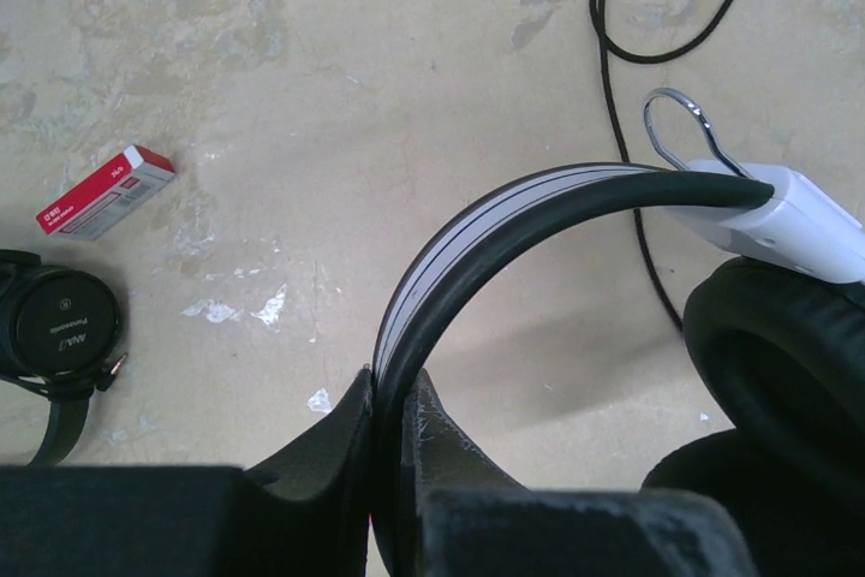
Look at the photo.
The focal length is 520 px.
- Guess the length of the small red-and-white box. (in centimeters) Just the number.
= 8.0
